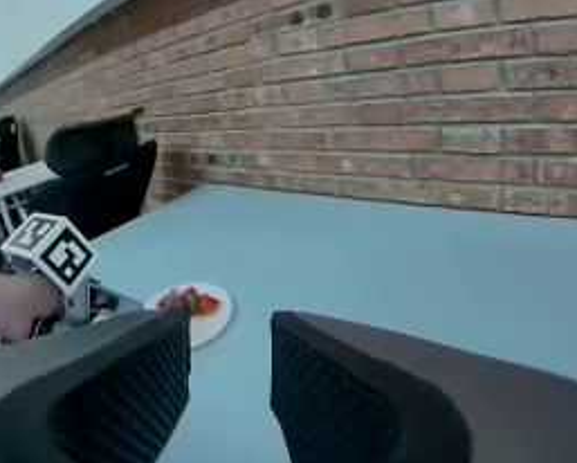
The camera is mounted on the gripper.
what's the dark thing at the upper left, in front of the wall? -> a black office chair
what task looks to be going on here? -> handling food on a plate
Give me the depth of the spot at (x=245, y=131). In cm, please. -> 89.2 centimetres.
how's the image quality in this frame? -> It's evenly lit but soft and low-res, with little fine detail.
